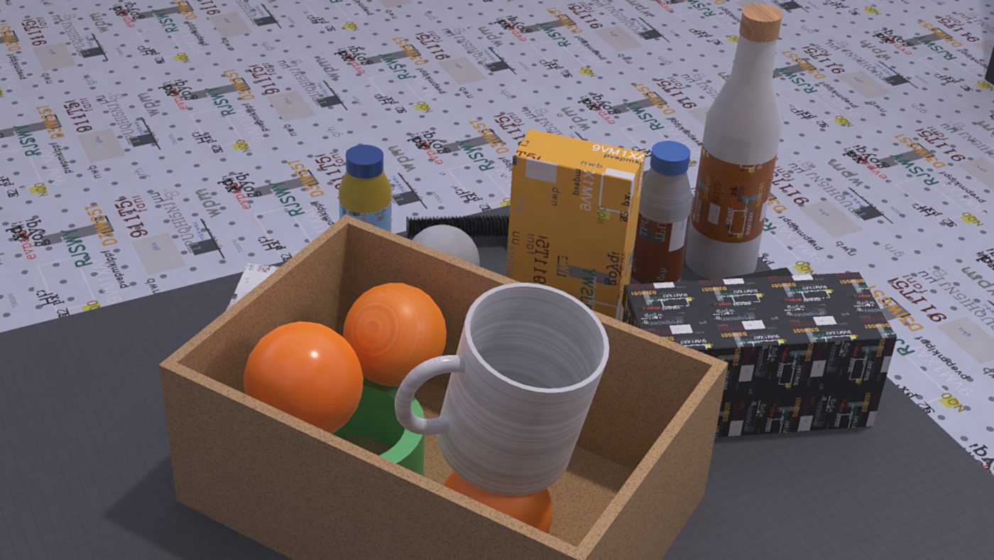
What distance separates the box at (574, 217) from the camera? 102.9 cm.
Give me the range from the camera to the bottle at (738, 155). 111.6 cm.
Which is farther from the spot the photo was taken from, the point at (917, 75) or the point at (251, 473)? The point at (917, 75).
Tell me how far into the scene the point at (577, 537) sits, measured from the camera. 95.0 cm.
Give the depth of the point at (674, 223) relative to the camera. 111.8 cm.
I want to know how far the point at (155, 53) is from the camera. 280.2 cm.
How far off is the point at (829, 302) from whoever took this picture? 103.0 cm.
Between the bottle at (738, 155) and the box at (574, 217), how far is it? 16.6 cm.
